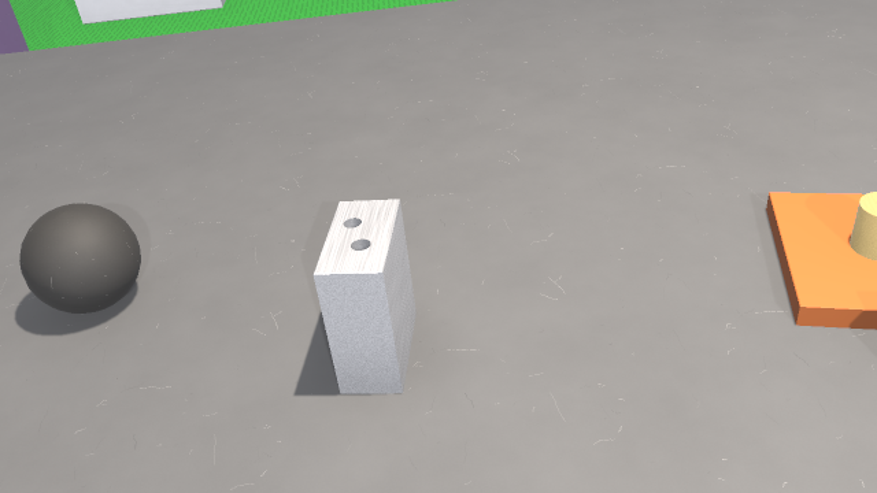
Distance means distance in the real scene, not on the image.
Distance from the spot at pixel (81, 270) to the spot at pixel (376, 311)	18.8 cm
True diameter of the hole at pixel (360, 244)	1.0 cm
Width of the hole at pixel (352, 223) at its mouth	0.9 cm
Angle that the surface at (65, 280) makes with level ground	78 deg
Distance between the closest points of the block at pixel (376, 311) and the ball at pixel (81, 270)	13.8 cm
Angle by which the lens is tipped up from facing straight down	56 deg
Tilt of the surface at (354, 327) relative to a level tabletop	90 deg
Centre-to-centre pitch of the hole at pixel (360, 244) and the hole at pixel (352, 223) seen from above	2.1 cm
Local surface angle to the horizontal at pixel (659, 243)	0 deg
